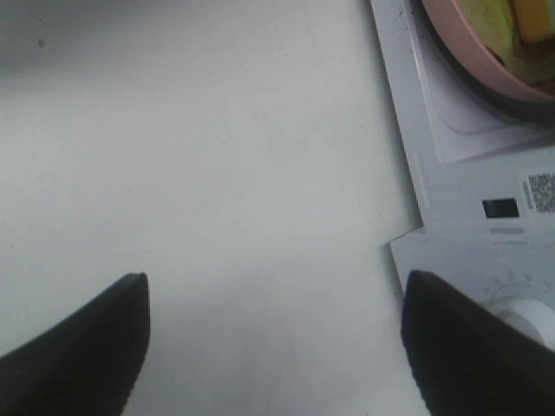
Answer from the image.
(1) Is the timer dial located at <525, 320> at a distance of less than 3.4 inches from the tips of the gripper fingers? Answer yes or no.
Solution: No
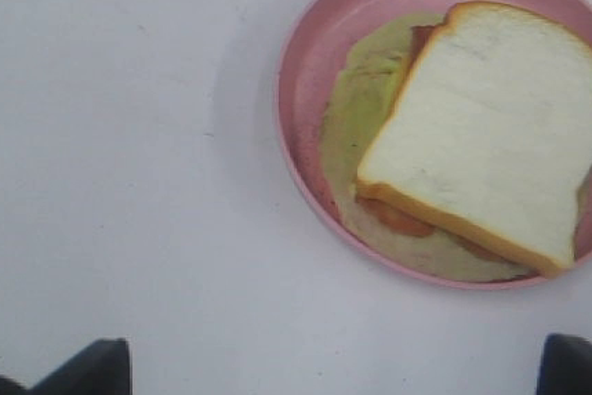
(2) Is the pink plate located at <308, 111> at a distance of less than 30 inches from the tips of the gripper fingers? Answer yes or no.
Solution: Yes
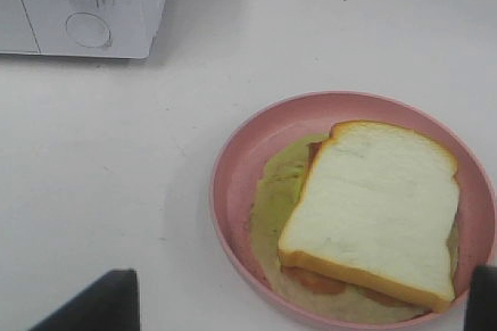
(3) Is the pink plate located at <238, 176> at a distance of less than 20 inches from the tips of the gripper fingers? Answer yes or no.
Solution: Yes
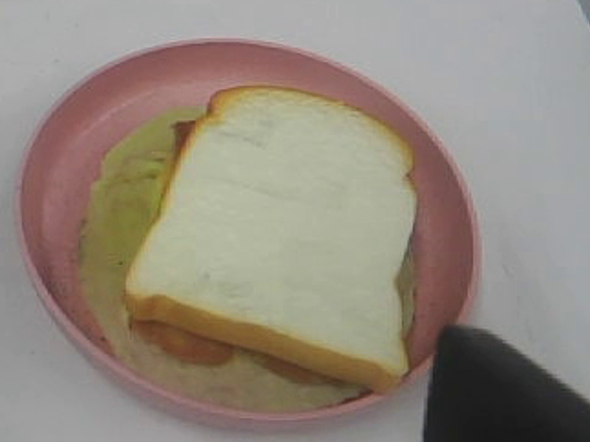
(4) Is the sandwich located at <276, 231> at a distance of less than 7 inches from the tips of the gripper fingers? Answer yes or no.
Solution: No
